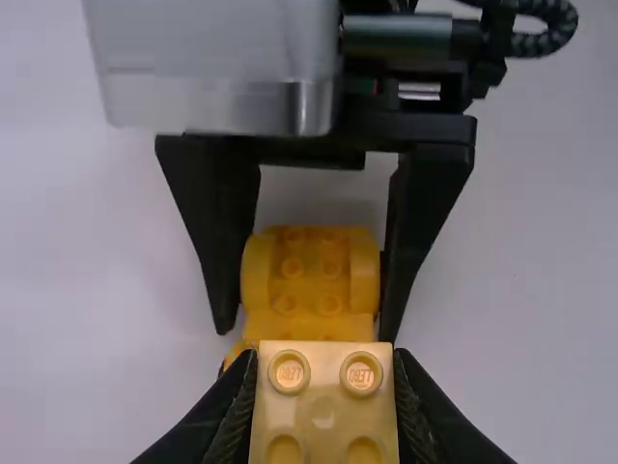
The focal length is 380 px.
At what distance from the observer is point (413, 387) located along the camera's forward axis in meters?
0.072

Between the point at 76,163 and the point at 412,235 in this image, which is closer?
the point at 412,235

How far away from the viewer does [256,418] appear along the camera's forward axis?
0.084 m

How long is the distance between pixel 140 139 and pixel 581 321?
25.5 centimetres

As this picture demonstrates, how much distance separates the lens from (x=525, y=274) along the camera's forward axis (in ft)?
0.586

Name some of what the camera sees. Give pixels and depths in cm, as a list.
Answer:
- pale yellow block (323, 410): 8.4 cm

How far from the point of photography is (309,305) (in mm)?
123

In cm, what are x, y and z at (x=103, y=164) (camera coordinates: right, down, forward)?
(-12.6, -4.2, 22.1)

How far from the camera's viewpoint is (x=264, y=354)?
90 millimetres

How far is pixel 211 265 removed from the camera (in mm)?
136

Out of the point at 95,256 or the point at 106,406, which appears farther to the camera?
the point at 95,256

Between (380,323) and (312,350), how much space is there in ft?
0.179

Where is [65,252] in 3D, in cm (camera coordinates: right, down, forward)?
(-12.8, 0.9, 19.0)

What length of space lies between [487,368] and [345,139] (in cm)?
11.2

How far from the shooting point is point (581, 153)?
217 millimetres

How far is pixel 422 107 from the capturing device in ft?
0.382

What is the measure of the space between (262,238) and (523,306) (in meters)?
0.124

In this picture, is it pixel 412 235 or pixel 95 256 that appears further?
pixel 95 256
